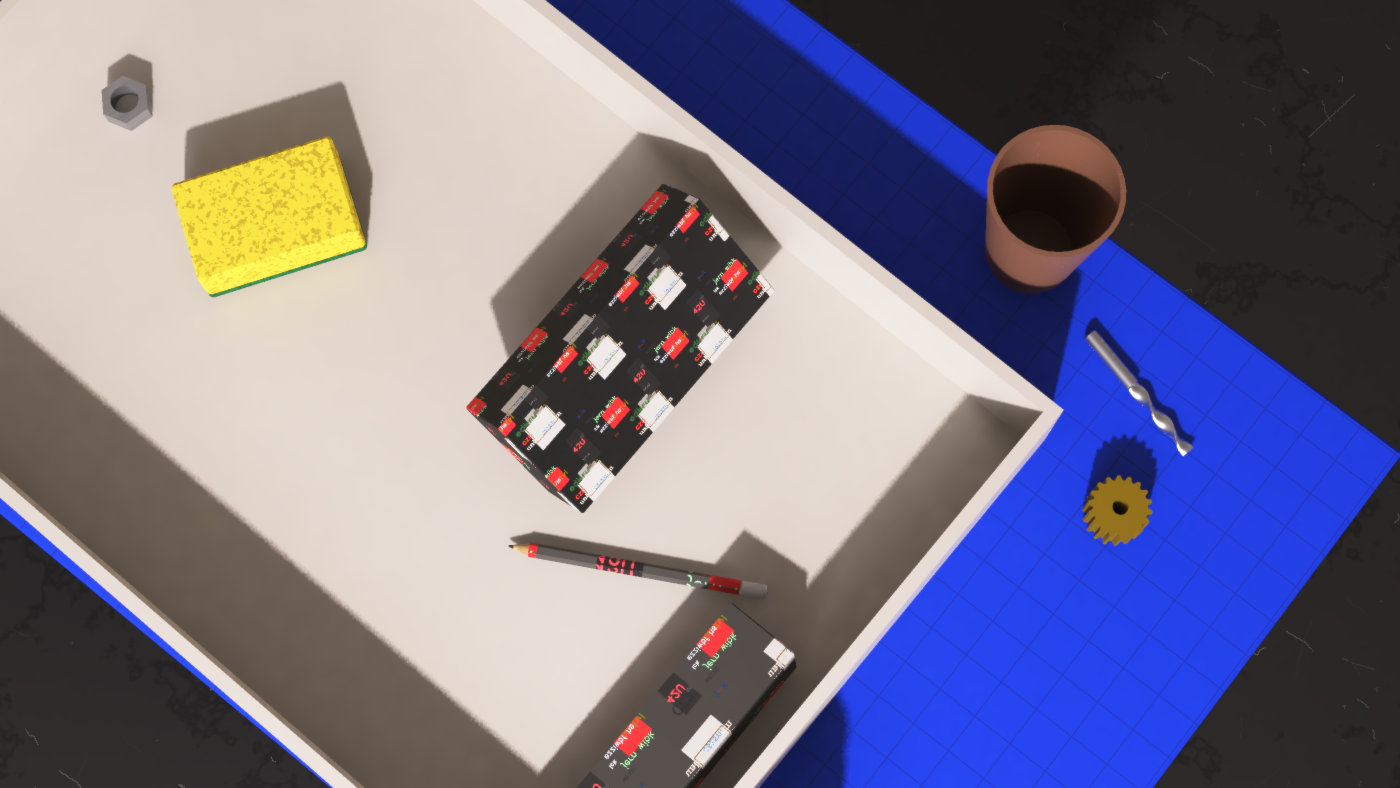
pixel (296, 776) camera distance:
2.2 metres
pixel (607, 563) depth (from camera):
1.3 metres
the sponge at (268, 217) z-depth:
1.4 metres
